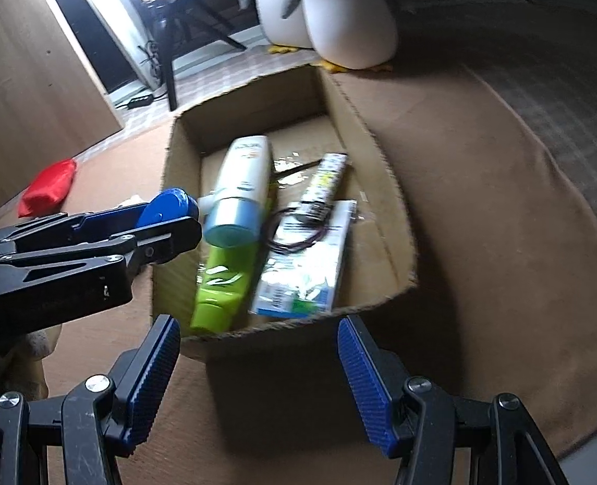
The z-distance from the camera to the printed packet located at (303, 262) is 23.3cm.
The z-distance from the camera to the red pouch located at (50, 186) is 38.9cm.
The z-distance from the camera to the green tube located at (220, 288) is 23.3cm.
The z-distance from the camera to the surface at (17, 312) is 7.8cm.
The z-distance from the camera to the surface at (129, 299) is 11.3cm.
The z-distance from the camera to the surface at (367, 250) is 24.2cm.
